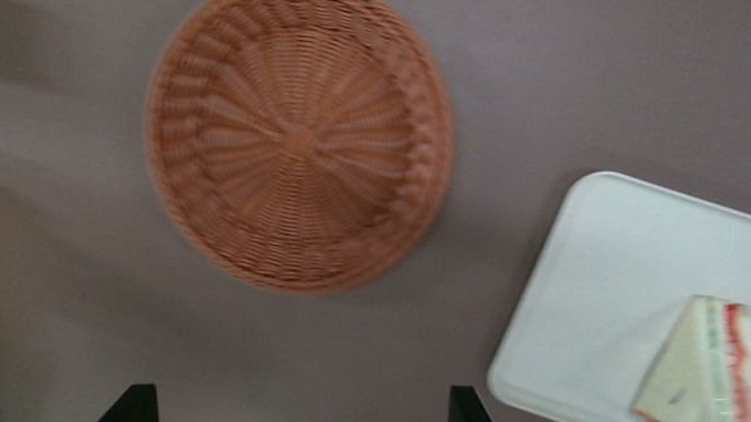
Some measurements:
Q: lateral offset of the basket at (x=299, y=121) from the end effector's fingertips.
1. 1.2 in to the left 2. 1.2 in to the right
1
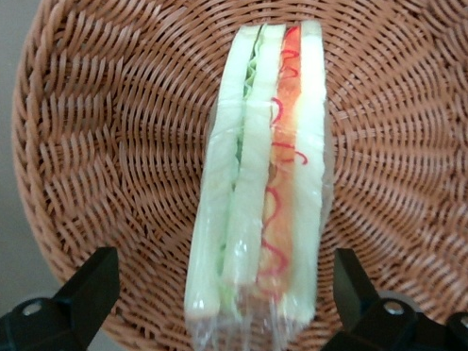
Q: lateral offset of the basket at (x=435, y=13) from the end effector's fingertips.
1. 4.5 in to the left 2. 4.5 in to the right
2
